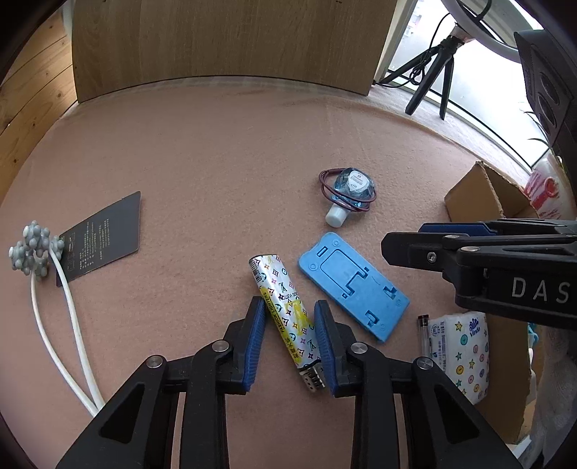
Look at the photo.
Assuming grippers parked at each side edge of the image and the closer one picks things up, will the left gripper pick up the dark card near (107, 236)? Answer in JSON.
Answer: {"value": "yes"}
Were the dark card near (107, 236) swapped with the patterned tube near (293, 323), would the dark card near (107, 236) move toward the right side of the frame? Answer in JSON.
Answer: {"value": "yes"}
